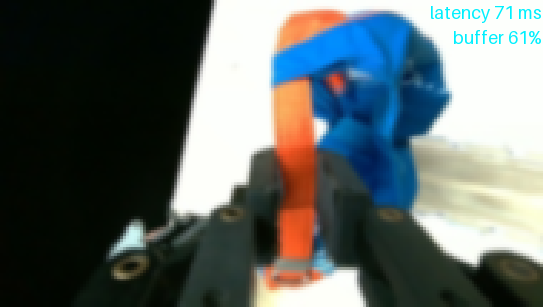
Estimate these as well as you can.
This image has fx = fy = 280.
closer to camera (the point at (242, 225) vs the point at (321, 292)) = The point at (242, 225)
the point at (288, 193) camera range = 11 centimetres
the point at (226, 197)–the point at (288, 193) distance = 38 centimetres
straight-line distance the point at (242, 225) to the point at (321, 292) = 33 centimetres
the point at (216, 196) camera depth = 50 centimetres
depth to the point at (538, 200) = 23 centimetres
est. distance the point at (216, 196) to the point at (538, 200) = 42 centimetres
